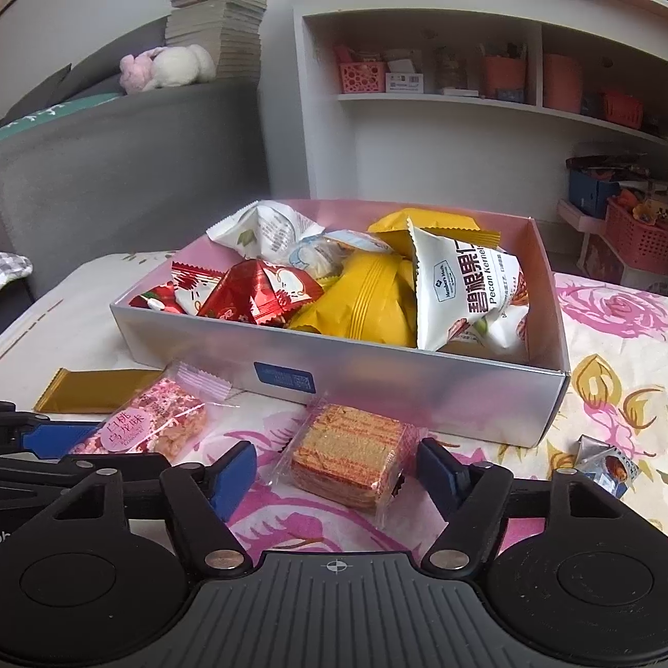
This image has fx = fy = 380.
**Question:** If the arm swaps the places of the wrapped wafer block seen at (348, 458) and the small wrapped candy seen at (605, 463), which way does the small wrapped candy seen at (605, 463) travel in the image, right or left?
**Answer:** left

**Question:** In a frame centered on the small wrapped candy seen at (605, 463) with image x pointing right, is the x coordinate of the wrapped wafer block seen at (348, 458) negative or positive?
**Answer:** negative

